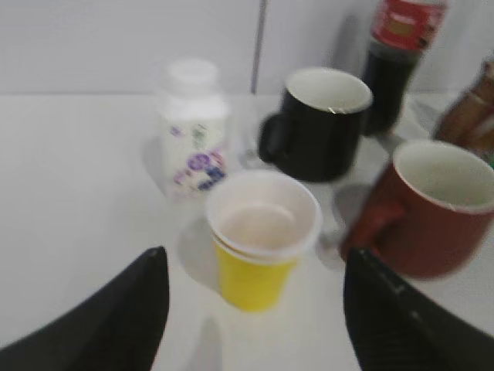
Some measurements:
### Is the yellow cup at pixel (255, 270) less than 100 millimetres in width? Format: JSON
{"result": true}

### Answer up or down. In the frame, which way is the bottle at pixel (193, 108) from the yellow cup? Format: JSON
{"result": "up"}

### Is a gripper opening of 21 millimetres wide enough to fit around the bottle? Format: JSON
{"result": false}

